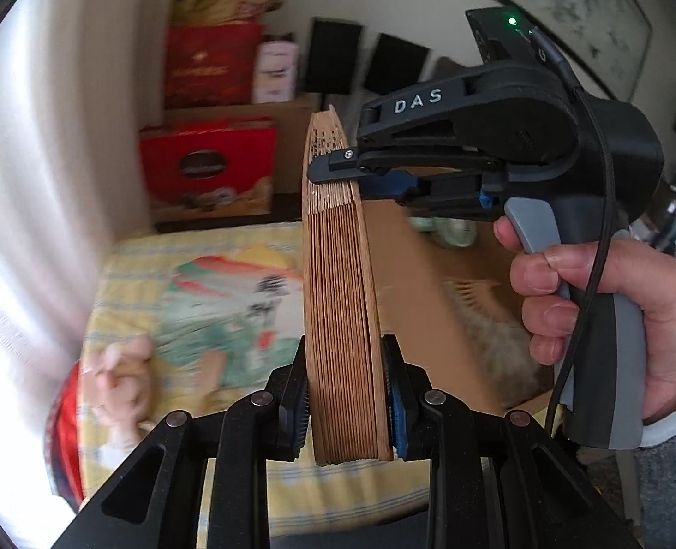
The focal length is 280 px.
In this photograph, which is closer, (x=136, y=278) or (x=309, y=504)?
(x=309, y=504)

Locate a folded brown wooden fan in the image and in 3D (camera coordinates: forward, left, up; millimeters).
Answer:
(340, 297), at (113, -1, -9)

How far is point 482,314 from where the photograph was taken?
0.360 m

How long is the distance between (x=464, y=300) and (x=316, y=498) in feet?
1.018

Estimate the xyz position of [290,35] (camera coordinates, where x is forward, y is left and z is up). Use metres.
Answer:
(0.688, 0.167, 0.791)

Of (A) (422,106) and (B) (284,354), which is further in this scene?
(B) (284,354)

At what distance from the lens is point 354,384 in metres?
0.095

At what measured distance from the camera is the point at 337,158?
0.452 feet

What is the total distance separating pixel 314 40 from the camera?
1.800 ft

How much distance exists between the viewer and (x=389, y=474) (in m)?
0.219

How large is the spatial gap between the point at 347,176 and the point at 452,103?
71 mm

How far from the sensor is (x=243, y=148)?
0.551m

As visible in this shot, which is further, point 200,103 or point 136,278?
point 200,103

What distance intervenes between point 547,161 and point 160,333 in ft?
1.152

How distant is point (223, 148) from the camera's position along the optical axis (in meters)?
0.534

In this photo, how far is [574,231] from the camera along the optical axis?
84mm

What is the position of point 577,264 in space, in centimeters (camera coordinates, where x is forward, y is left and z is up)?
(7.8, -8.8, 0.4)

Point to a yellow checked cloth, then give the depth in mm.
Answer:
(133, 269), 318 mm

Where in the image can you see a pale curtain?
(40, 205)

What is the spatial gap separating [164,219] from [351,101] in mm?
780
